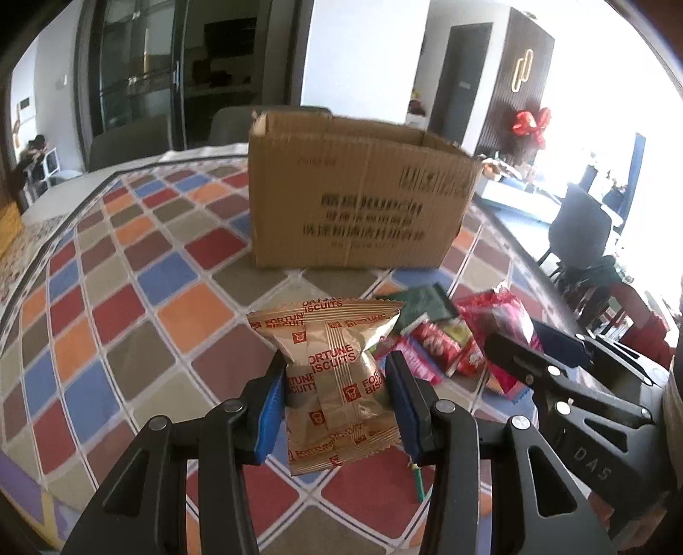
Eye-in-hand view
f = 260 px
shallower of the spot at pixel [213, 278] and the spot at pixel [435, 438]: the spot at pixel [435, 438]
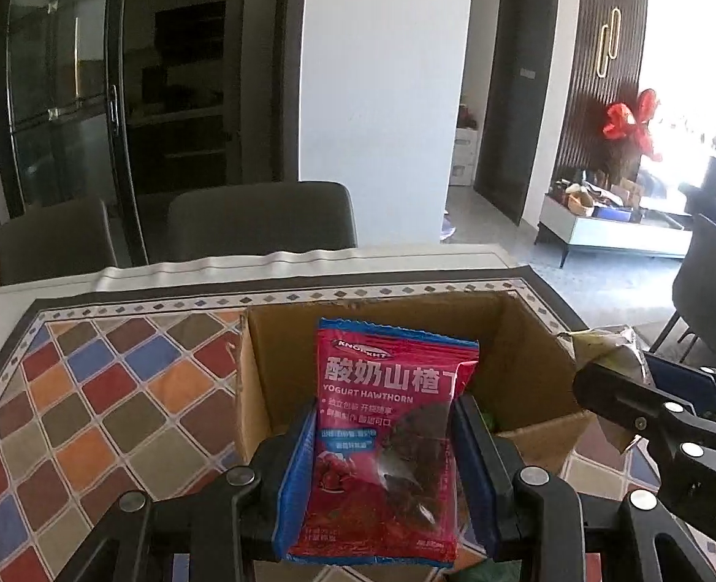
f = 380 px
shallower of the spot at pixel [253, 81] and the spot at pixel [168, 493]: the spot at pixel [168, 493]
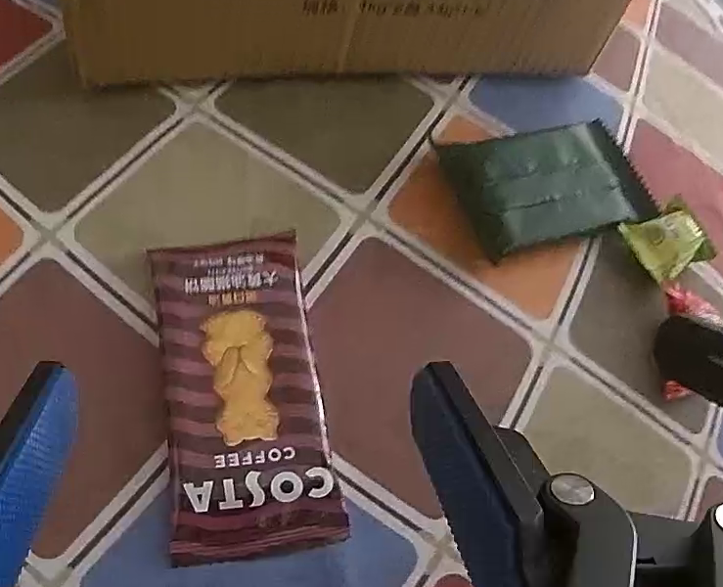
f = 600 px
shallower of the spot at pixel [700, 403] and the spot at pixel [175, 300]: the spot at pixel [175, 300]
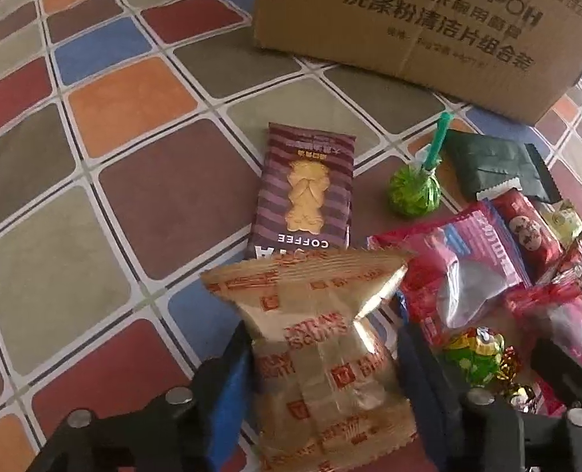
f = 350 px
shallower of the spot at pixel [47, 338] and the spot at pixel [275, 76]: the spot at pixel [47, 338]
